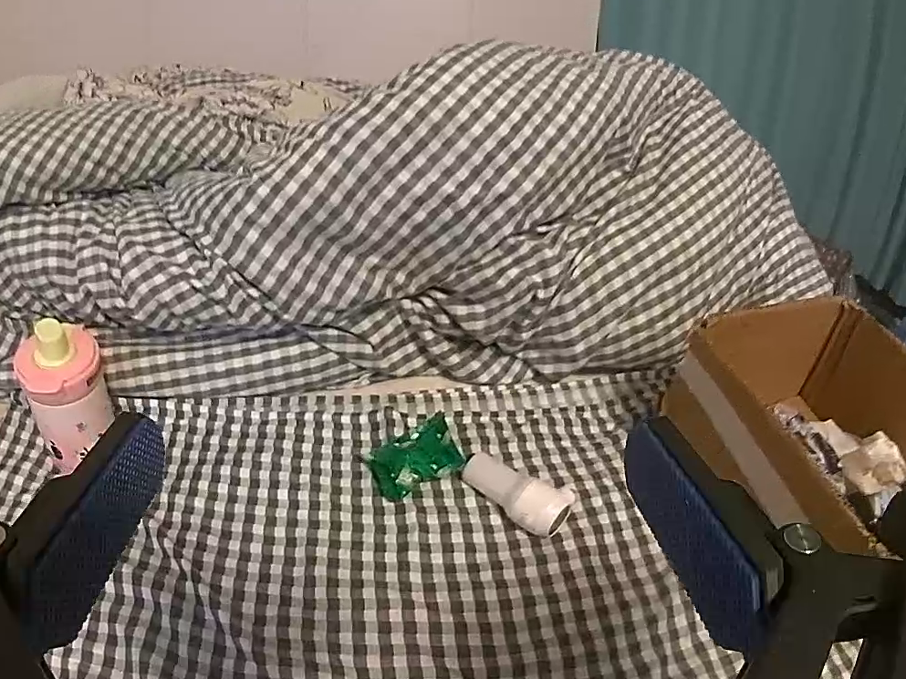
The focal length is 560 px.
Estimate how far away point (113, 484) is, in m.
0.085
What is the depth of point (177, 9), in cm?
114.9
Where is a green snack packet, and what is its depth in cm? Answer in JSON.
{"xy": [416, 455], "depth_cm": 46.9}
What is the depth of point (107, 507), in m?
0.082
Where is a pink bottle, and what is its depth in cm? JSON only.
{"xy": [57, 365], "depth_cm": 40.7}
